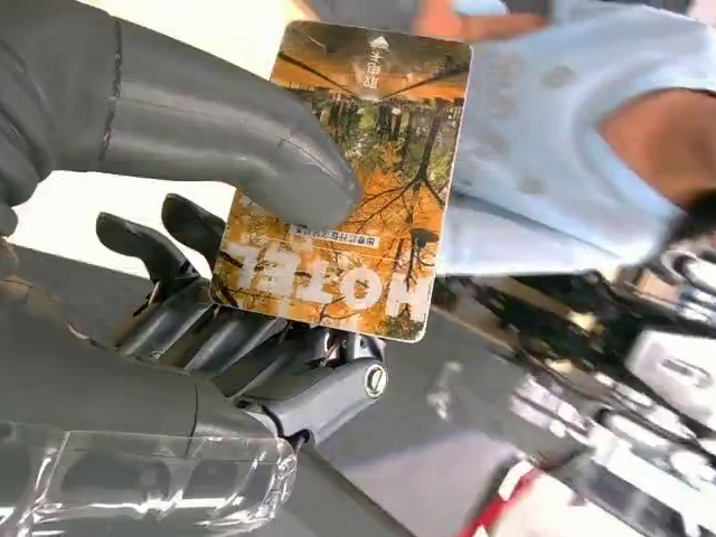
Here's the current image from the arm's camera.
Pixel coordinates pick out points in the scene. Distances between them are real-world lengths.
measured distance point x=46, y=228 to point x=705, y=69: 77.0 cm
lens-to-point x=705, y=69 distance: 63.2 cm
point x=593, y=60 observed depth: 66.0 cm
